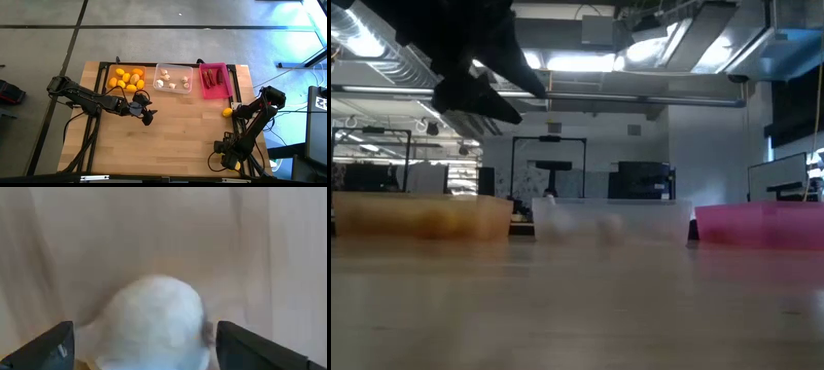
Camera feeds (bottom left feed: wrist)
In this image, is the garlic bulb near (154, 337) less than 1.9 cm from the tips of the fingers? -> yes
